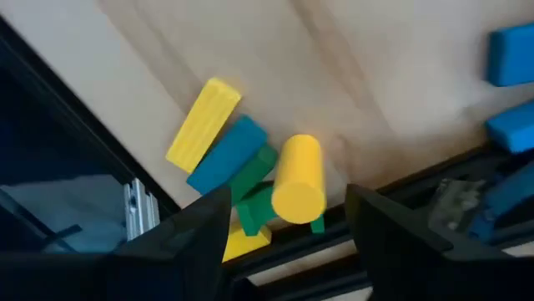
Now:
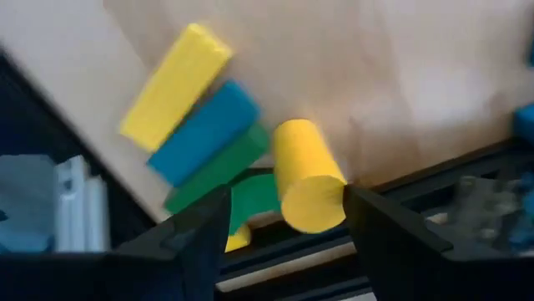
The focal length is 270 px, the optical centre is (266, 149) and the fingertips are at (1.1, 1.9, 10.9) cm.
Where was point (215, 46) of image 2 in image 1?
[228, 94]
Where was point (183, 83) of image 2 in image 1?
[207, 122]
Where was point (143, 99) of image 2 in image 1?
[181, 135]
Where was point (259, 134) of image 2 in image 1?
[267, 154]
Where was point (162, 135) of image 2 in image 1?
[195, 160]
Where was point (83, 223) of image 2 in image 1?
[143, 228]
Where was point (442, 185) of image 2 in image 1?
[426, 187]
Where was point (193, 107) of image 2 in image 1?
[216, 138]
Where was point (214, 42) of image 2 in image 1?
[227, 90]
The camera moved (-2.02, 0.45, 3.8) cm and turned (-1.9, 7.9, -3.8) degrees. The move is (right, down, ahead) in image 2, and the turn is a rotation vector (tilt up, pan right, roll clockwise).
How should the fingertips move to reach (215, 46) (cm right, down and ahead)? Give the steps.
In image 1: (228, 94)
Lens distortion: small
Without the rotation = (228, 94) rotated by (1.9, -7.9, 3.8) degrees = (193, 79)
Shift in y = 79 - 46 = 33 px
Pixels from centre = 79 - 149 = -70 px
Depth = (focal length * move down - pixels from centre * move ahead) / shift = (270 * 0.45 - (-70) * 3.8) / 33 = (121.5 - (-266)) / 33 = 387.5 / 33 = 11.7 cm
Right of the camera = (x - centre x) * depth / focal length = (215 - 266) * 11.7 / 270 = -2.2 cm
Down from the camera = (y - centre y) * depth / focal length = (46 - 149) * 11.7 / 270 = -4.5 cm
From the fingertips = (right, down, depth) - fingertips = (-2.2, -4.5, 11.7) - (1.1, 1.9, 10.9) = (-3.3, -6.4, 0.8) cm
Between the fingers? no
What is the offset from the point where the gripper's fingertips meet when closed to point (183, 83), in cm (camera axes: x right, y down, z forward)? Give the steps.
In image 1: (207, 122)
Lens distortion: small
Without the rotation = (207, 122) rotated by (1.9, -7.9, 3.8) degrees = (169, 106)
Shift in y = 106 - 83 = 23 px
Pixels from centre = 106 - 149 = -43 px
Depth = (focal length * move down - pixels from centre * move ahead) / shift = (270 * 0.45 - (-43) * 3.8) / 23 = (121.5 - (-163.4)) / 23 = 284.9 / 23 = 12.4 cm
Right of the camera = (x - centre x) * depth / focal length = (183 - 266) * 12.4 / 270 = -3.8 cm
Down from the camera = (y - centre y) * depth / focal length = (83 - 149) * 12.4 / 270 = -3.0 cm
From the fingertips = (right, down, depth) - fingertips = (-3.8, -3.0, 12.4) - (1.1, 1.9, 10.9) = (-4.9, -4.9, 1.5) cm
Between the fingers? no
